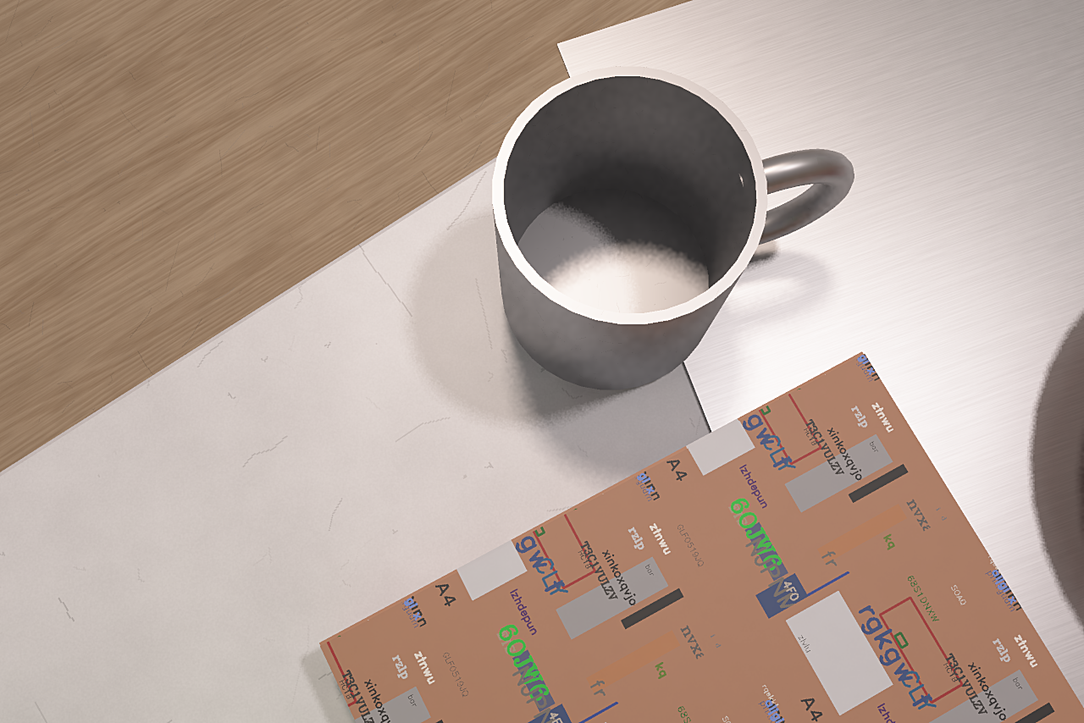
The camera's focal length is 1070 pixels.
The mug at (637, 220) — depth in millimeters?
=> It's 374 millimetres away.
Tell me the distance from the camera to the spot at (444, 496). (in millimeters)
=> It's 357 millimetres away.
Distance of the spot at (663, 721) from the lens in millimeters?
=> It's roughly 313 millimetres from the lens.
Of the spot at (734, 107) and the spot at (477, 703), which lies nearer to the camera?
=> It's the spot at (477, 703).
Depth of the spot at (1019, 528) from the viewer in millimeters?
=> The depth is 354 millimetres.
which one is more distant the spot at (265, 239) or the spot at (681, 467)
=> That's the spot at (265, 239).
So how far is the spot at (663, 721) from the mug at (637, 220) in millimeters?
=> Estimated: 166 millimetres.
